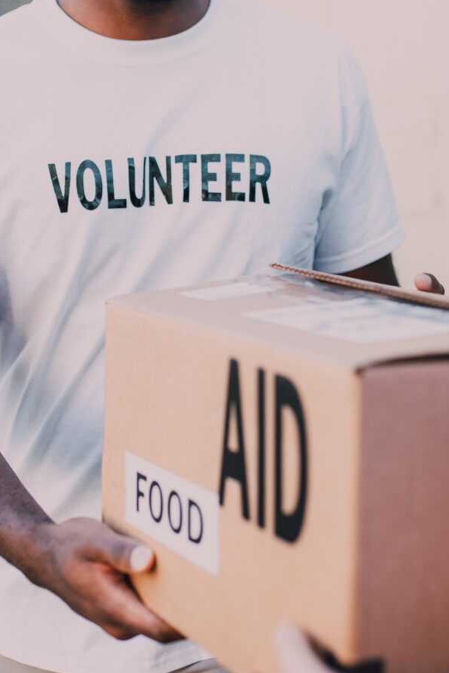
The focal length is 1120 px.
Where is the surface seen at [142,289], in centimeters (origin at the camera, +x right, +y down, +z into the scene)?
(-12, -7, 158)

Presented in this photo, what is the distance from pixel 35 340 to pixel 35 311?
43 millimetres

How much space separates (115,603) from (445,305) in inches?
18.2

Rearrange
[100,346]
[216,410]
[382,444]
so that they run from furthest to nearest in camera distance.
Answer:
[100,346] > [216,410] > [382,444]

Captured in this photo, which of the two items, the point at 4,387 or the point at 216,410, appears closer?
the point at 216,410

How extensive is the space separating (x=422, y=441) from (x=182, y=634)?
0.39 metres

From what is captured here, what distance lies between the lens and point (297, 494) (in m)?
0.89

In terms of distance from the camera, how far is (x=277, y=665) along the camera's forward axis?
2.92 ft

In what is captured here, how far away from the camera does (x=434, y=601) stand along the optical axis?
2.84 ft

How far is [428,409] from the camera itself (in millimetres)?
835

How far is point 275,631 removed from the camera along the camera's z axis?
92 centimetres

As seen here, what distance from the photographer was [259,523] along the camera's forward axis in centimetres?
95

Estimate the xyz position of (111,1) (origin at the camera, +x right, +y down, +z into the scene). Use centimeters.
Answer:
(-17, -50, 163)

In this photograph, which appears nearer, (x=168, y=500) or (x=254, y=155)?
(x=168, y=500)

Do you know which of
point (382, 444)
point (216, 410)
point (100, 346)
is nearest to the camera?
point (382, 444)

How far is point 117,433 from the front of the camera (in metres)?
1.21

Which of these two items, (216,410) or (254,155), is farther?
(254,155)

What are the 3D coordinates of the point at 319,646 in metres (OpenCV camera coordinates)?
(0.07, 0.24, 0.88)

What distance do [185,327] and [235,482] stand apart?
0.50 ft

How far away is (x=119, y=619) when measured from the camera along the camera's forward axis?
1.18 metres

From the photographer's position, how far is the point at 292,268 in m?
1.26

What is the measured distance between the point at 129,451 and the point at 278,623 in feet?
1.02

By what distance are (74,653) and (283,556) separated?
2.53 feet
